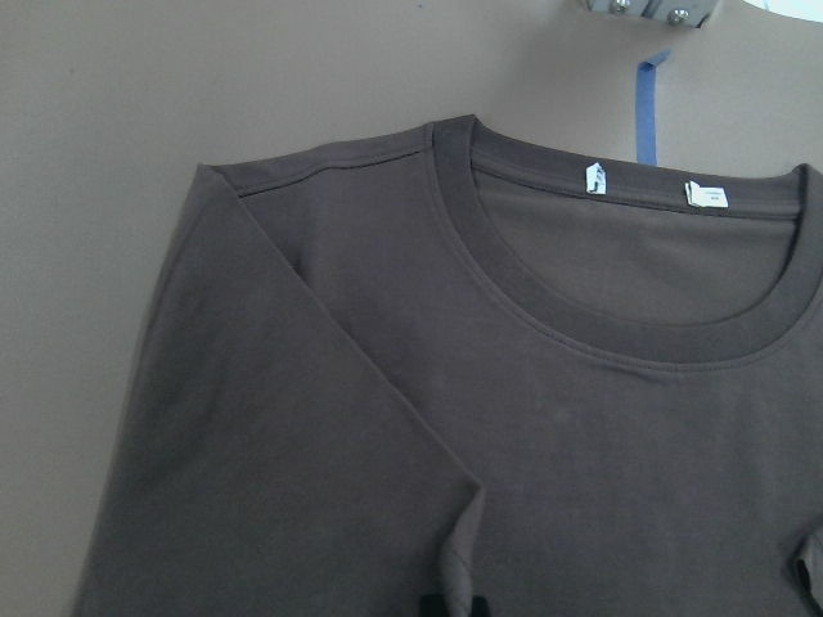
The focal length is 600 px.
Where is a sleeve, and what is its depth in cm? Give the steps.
Location: (280, 485)
Opposite edges: (130, 388), (472, 475)
Apparent size = √((472 − 130)² + (475 − 388)²) = 353 px
Physical size ≈ 13.5 cm
Distance = focal length × physical size / apparent size = 600 × 13.5 / 353 = 22.9 cm
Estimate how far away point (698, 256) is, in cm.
27.7
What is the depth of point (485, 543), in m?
0.22
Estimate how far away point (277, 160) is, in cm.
27.4
